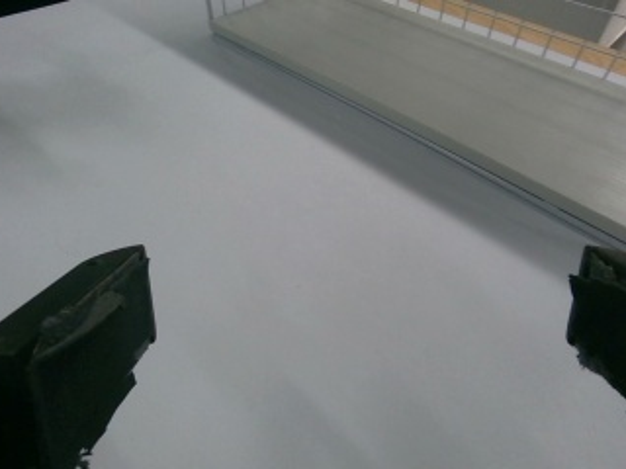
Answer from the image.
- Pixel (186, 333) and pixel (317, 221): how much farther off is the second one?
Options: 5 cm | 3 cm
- 5 cm
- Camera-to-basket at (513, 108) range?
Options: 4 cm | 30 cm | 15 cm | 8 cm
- 30 cm
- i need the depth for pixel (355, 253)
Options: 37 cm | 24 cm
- 24 cm
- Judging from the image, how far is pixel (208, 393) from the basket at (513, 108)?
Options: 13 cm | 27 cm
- 27 cm
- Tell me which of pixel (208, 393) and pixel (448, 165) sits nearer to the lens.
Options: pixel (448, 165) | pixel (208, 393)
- pixel (208, 393)
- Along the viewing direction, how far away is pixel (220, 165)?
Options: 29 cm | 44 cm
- 29 cm
